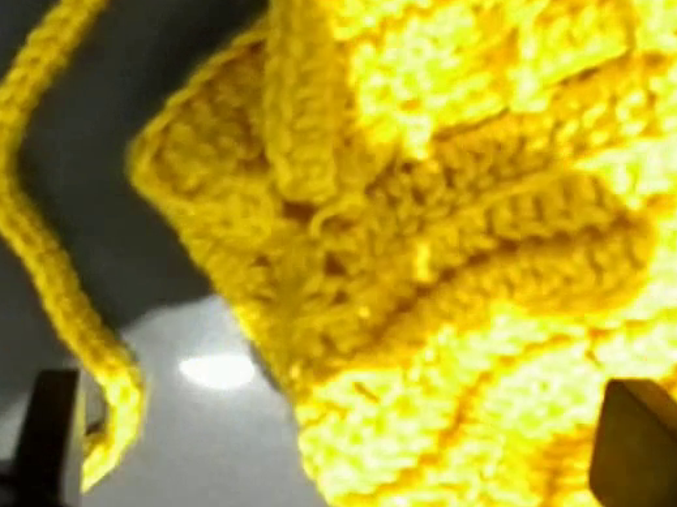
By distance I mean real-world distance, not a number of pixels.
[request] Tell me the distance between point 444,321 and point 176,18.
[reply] 9.9 centimeters
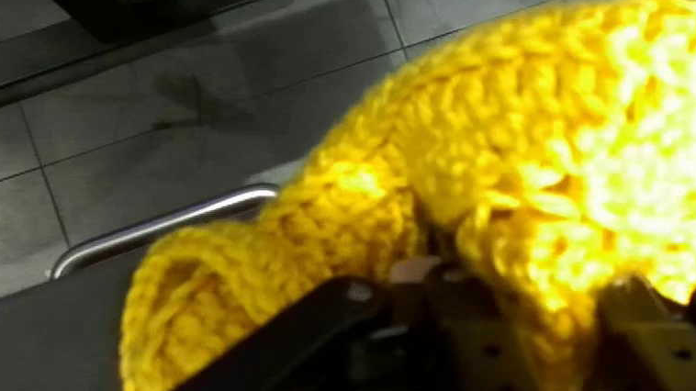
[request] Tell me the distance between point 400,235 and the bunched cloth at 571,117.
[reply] 4.2 centimeters
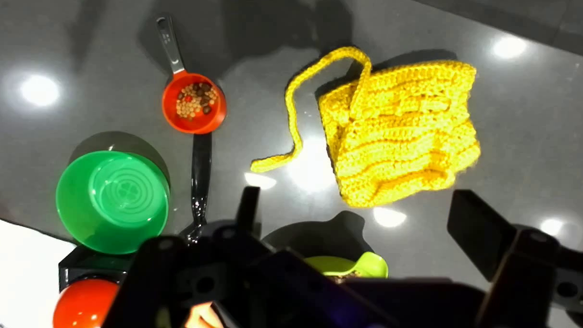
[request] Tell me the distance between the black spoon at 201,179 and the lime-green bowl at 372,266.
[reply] 23.5 centimeters
